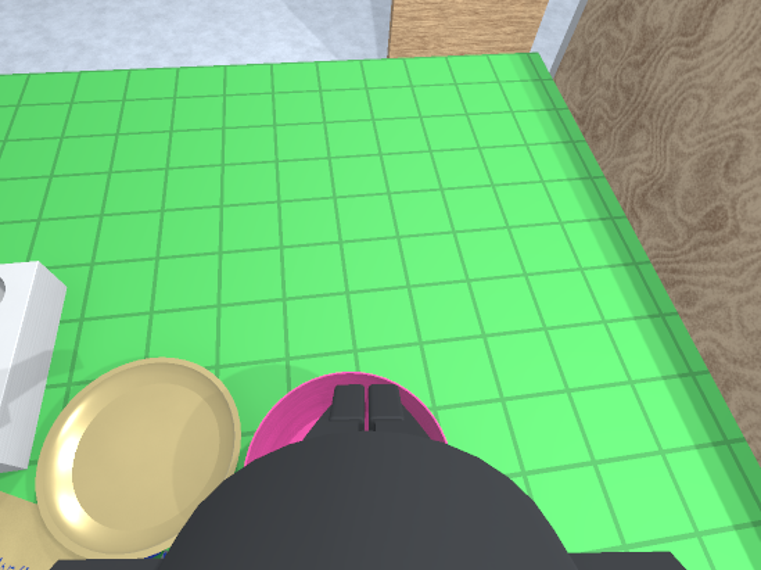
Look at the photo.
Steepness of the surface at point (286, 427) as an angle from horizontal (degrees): 80
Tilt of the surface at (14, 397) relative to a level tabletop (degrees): 90
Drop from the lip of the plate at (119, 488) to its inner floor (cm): 1
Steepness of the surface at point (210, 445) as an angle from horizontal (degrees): 0
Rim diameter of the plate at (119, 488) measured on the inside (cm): 12
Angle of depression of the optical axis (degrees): 59
